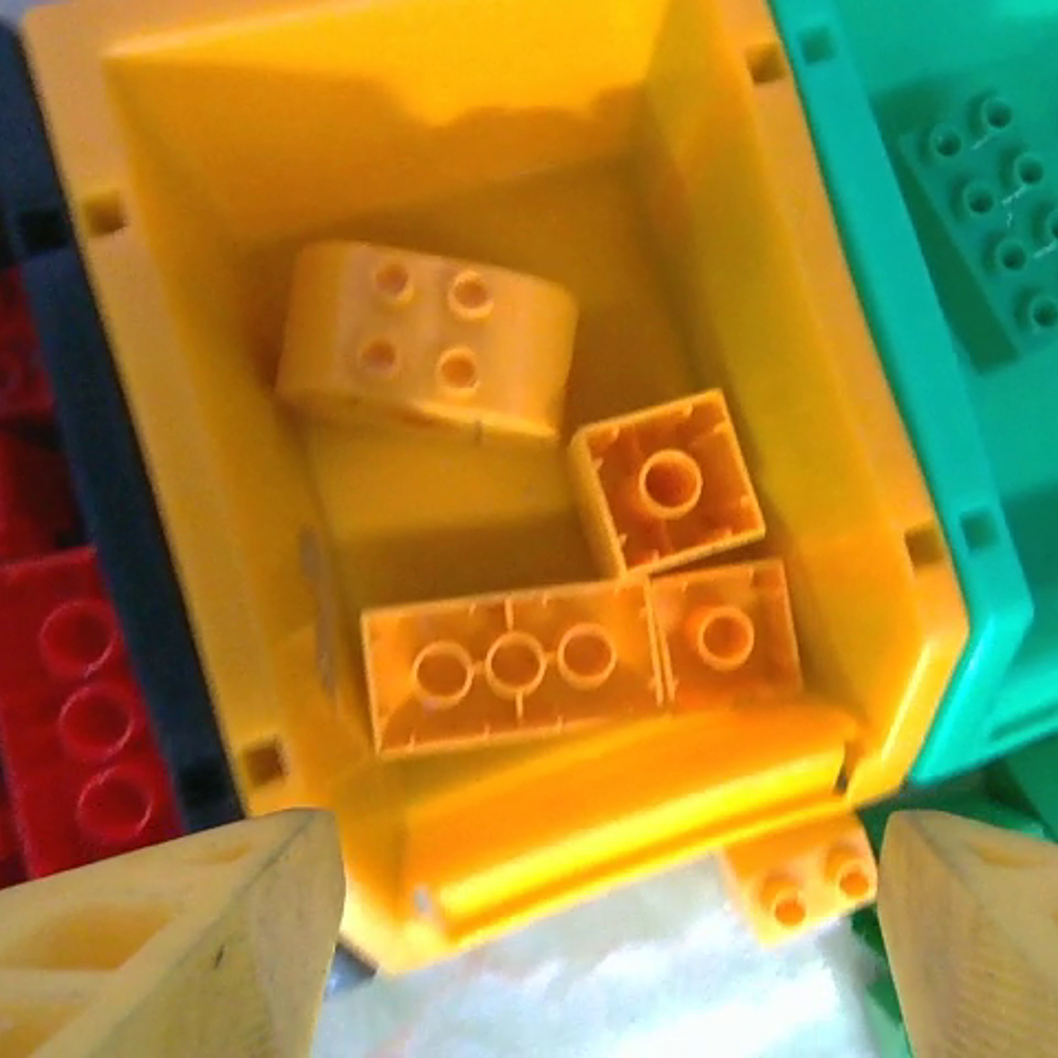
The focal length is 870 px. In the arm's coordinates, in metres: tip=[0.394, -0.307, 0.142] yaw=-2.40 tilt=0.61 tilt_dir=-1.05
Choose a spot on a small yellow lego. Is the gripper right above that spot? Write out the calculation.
Small yellow lego: at (803, 882)
Where the gripper would land: (546, 699)
Offset right in the image ≈ 0.058 m
Offset up in the image ≈ -0.041 m
Image right, in the arm's axes = (cos(yaw), sin(yaw)) = (cos(-2.40), sin(-2.40)) = (-0.737, -0.675)
Image up, in the arm's axes = (-sin(yaw), cos(yaw)) = (0.675, -0.737)
Move = offset right × image right + offset up × image up = 0.058 × (-0.737, -0.675) + (-0.041) × (0.675, -0.737) = (-0.070, -0.009) m
Target = tip + move = (0.394, -0.307) + (-0.070, -0.009) = (0.324, -0.316) m
Distance to move = √((-0.070)² + (-0.009)²) = 0.071 m
Lined up (within 0.02 m)? 0.071 ≥ 0.02, so no
